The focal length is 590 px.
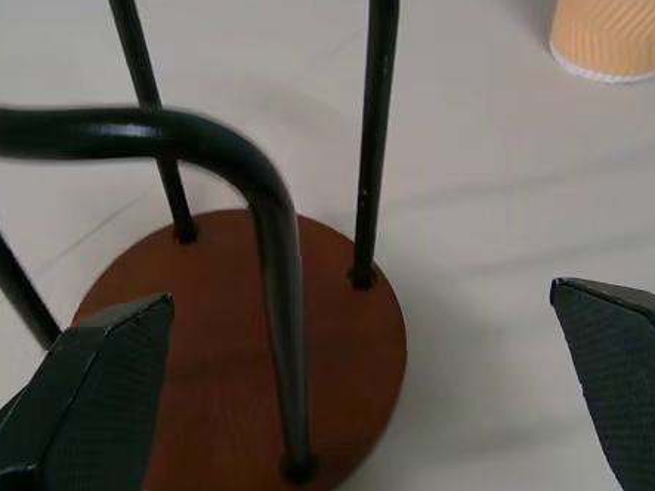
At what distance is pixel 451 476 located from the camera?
158mm

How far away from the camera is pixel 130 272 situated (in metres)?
0.193

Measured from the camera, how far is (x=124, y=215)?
0.227 metres

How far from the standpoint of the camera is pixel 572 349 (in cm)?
10.1

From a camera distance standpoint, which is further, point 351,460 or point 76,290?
point 76,290

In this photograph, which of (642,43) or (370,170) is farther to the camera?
(642,43)

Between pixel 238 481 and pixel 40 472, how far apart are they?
0.099 meters

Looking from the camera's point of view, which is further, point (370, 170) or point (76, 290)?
point (76, 290)

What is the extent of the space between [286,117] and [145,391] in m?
0.195

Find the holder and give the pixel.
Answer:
[249, 380]

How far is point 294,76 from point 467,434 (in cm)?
18.9

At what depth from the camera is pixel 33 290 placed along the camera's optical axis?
115 millimetres

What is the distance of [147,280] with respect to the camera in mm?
191

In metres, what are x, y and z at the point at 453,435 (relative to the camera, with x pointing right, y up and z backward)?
(0.035, -0.053, -0.165)

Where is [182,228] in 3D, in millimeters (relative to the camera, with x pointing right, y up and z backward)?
(-48, 6, -192)

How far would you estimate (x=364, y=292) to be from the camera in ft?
0.597

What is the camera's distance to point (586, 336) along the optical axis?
96mm
